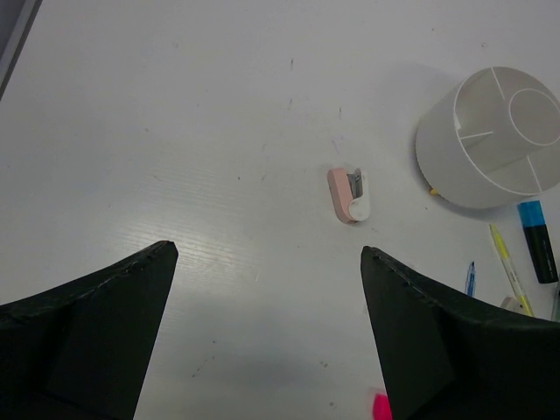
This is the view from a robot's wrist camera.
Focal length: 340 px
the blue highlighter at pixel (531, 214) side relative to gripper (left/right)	right
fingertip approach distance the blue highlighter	196 mm
